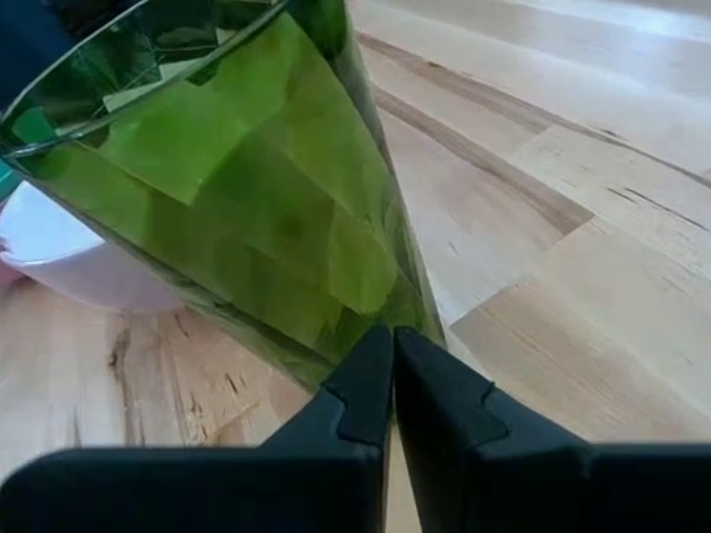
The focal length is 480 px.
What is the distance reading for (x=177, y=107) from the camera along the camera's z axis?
0.087 metres

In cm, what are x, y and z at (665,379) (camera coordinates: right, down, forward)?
(10.9, 4.0, 16.9)

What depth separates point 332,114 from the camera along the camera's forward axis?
105mm

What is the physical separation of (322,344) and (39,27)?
1690 millimetres

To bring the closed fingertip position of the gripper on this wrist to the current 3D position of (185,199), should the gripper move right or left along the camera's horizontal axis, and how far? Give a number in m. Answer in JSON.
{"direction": "left", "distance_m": 0.044}

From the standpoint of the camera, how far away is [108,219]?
10.0cm

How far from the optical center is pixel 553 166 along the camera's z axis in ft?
0.846

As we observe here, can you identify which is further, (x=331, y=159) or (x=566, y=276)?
(x=566, y=276)

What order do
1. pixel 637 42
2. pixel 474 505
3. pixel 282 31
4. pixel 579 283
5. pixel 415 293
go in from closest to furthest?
pixel 474 505
pixel 282 31
pixel 415 293
pixel 579 283
pixel 637 42

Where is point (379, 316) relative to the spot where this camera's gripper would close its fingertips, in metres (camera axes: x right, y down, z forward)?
(-0.002, -0.004, 0.037)

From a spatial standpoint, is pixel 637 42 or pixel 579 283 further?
pixel 637 42

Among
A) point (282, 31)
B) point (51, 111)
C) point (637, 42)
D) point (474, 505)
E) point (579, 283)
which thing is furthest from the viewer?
point (637, 42)

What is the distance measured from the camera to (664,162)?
232mm

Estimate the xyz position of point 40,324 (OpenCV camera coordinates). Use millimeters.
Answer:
(-232, 43, 351)

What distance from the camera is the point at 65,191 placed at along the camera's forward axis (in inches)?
3.73

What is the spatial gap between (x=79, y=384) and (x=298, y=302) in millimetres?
233

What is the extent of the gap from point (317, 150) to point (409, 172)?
0.202 meters

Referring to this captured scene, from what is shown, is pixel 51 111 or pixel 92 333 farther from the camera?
pixel 92 333

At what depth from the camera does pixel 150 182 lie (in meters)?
0.094

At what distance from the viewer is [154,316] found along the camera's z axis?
1.002 feet

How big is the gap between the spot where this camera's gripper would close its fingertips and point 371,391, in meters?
0.037

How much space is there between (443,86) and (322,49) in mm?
278

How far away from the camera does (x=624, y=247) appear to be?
0.210 metres

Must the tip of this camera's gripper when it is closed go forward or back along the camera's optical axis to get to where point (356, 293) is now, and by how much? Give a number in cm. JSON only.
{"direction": "forward", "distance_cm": 2.6}

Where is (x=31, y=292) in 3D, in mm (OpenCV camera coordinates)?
(-265, 21, 389)

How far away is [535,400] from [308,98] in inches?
5.55
